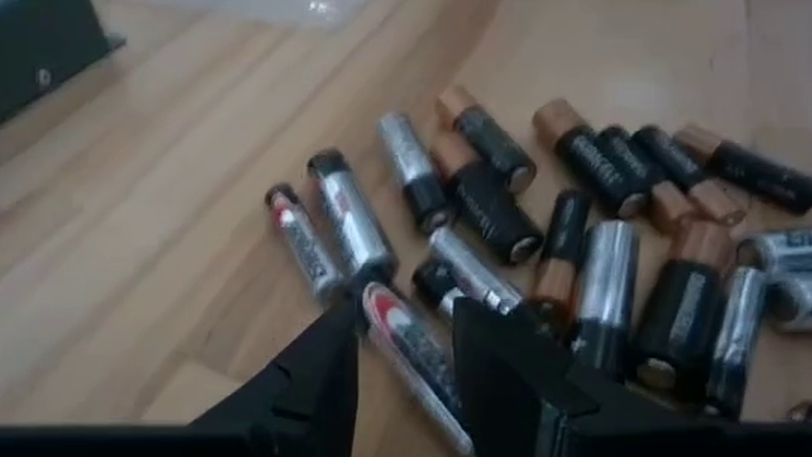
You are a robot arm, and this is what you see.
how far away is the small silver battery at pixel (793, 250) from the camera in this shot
0.123 metres.

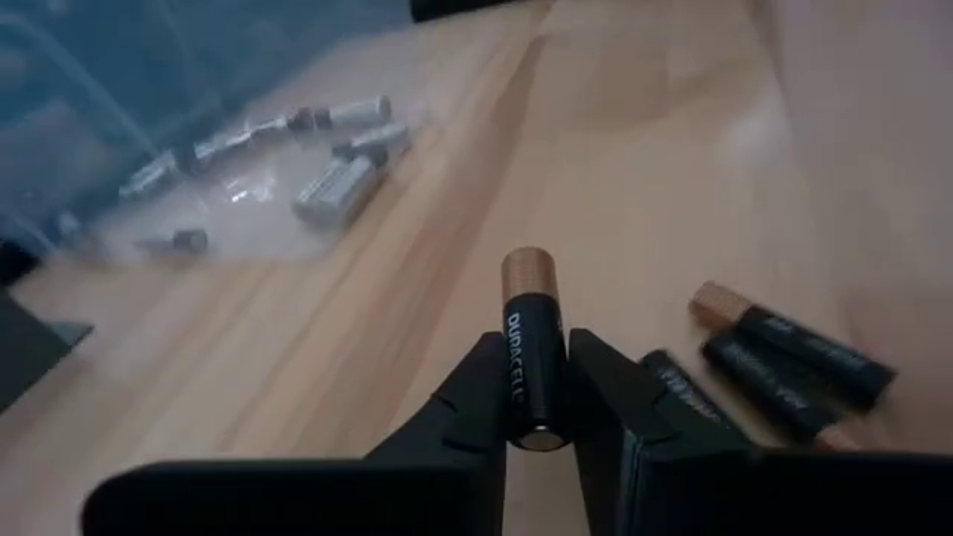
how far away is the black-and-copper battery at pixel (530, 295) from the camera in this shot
0.108 metres.

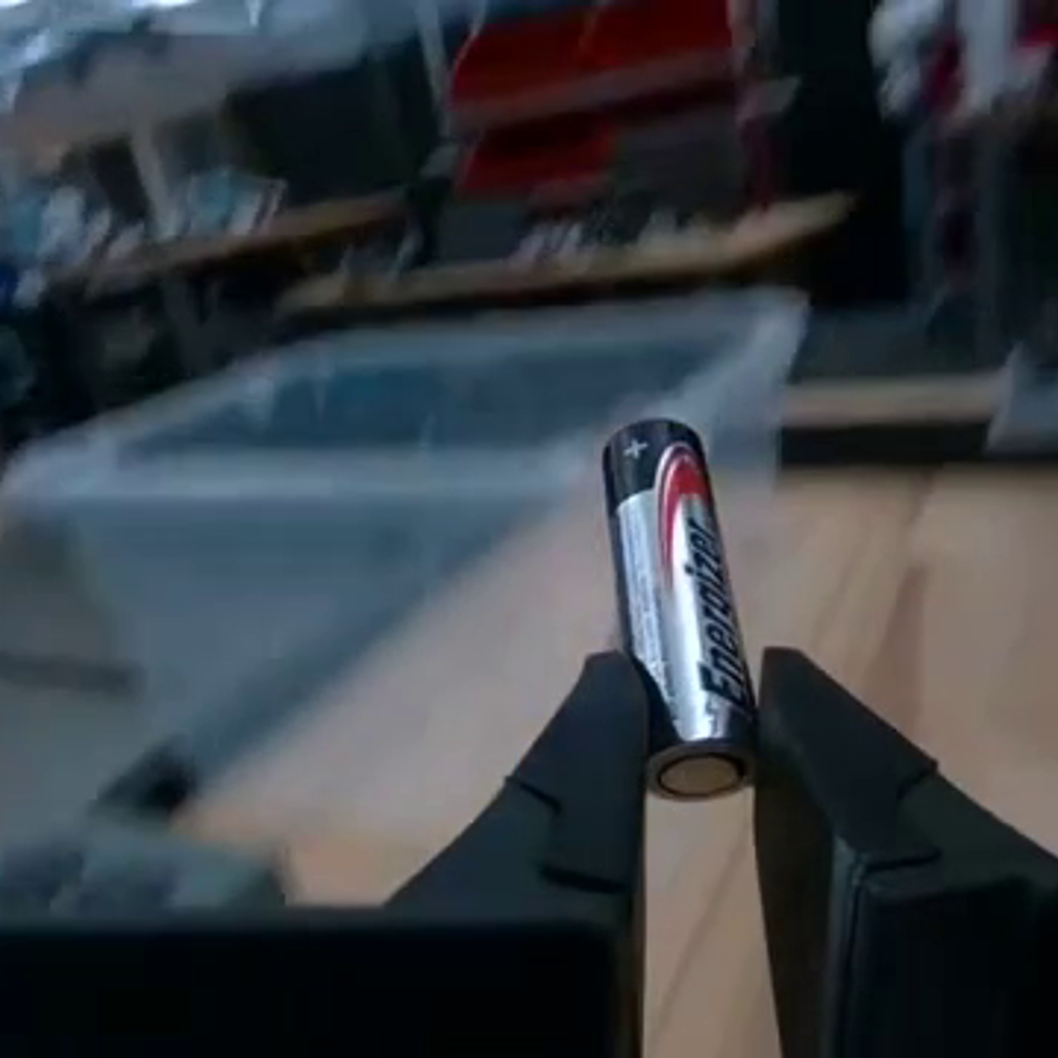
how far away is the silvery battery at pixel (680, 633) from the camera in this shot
0.100 metres.

